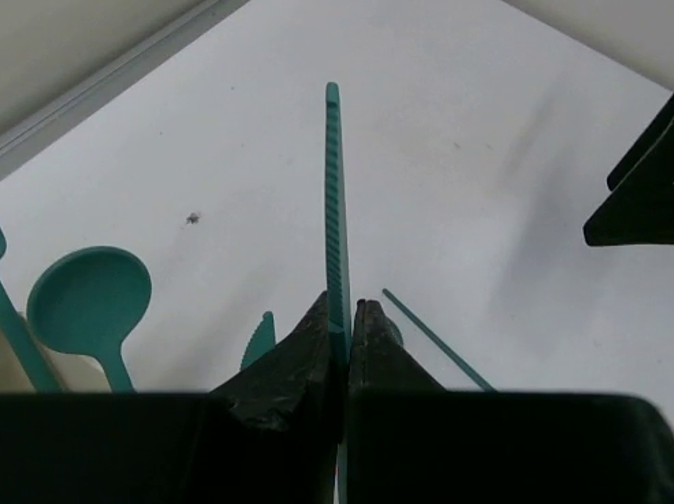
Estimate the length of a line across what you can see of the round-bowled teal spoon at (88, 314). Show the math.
True size ~ 3.7 cm
Edges: (27, 303), (136, 323)
Apparent size = sqrt((136 - 27)**2 + (323 - 303)**2) = 111 px
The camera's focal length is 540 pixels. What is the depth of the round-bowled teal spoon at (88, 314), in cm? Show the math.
Depth = focal length * true size / apparent size = 540 * 3.7 / 111 = 18.0 cm
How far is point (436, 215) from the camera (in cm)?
51.6
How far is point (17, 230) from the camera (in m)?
0.421
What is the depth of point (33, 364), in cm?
22.1
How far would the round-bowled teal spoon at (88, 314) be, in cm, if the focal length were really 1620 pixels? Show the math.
Depth = focal length * true size / apparent size = 1620 * 3.7 / 111 = 54.0 cm
